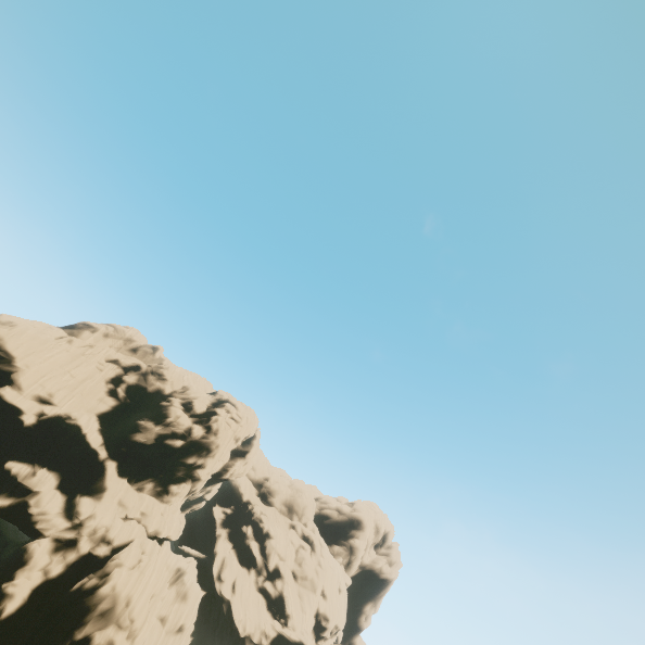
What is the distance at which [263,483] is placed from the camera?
242ft

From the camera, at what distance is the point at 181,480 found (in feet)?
145

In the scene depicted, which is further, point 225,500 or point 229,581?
point 225,500

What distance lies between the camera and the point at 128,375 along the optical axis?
51.3 m

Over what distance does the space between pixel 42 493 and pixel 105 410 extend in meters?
12.2

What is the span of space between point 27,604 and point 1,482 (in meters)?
12.2

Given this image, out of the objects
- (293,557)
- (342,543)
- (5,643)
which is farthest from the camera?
(342,543)

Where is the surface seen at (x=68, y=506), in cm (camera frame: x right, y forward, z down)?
(-2619, 3533, 1893)

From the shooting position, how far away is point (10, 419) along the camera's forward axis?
124 ft

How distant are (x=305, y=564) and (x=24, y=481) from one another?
4289 cm

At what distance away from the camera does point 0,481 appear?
34824mm

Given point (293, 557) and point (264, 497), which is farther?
point (264, 497)

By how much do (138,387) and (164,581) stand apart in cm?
2477

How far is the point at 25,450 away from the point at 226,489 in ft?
125

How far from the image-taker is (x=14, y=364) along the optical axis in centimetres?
3930

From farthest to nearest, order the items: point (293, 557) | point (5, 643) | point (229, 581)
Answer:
1. point (293, 557)
2. point (229, 581)
3. point (5, 643)

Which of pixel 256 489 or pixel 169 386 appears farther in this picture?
pixel 256 489

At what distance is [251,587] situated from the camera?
5051cm

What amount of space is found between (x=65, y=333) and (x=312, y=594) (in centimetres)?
5459

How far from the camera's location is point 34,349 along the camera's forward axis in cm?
4214

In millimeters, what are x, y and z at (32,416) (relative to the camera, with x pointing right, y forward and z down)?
(-33204, 38748, 10718)

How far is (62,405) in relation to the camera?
41.6m

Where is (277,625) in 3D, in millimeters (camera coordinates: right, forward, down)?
(-6178, 46820, 40194)
